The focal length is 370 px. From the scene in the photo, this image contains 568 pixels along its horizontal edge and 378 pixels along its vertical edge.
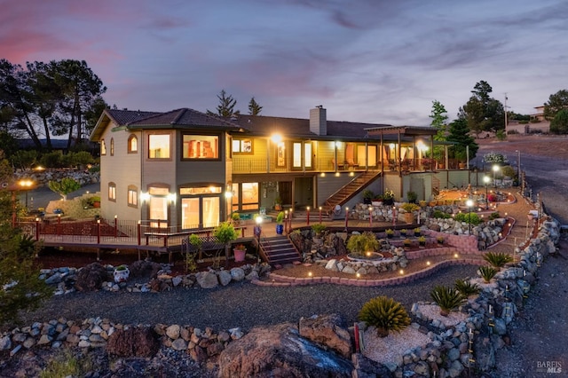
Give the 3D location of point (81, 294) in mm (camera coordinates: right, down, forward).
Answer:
(-7999, 4148, 14641)

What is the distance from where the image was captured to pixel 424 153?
38844mm

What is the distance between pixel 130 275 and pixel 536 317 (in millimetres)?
16417

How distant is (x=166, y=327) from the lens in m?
11.8

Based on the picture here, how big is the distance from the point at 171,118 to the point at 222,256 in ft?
26.1

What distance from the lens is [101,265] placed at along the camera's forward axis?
1611cm

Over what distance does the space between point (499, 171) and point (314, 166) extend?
2405 centimetres

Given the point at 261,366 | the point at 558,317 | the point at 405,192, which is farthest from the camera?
the point at 405,192

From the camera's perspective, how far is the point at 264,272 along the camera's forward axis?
55.1 ft

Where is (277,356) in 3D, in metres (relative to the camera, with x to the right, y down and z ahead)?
(-0.17, 4.31, 9.57)

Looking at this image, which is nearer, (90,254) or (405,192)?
(90,254)

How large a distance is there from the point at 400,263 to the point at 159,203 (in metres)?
12.7

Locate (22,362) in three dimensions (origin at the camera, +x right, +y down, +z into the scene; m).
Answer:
(-7.92, 5.26, 11.25)

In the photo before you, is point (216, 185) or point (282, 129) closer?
point (216, 185)

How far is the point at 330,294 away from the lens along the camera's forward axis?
14516mm

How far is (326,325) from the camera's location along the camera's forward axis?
428 inches

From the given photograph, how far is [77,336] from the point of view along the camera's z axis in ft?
39.2

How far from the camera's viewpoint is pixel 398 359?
1020cm

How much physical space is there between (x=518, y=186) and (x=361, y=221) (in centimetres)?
2331

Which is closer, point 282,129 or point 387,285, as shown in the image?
point 387,285

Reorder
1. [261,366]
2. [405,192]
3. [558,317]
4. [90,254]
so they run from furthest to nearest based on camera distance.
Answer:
[405,192]
[90,254]
[558,317]
[261,366]

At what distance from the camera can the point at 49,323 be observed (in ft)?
40.4

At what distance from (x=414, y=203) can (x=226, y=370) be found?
18.4 metres
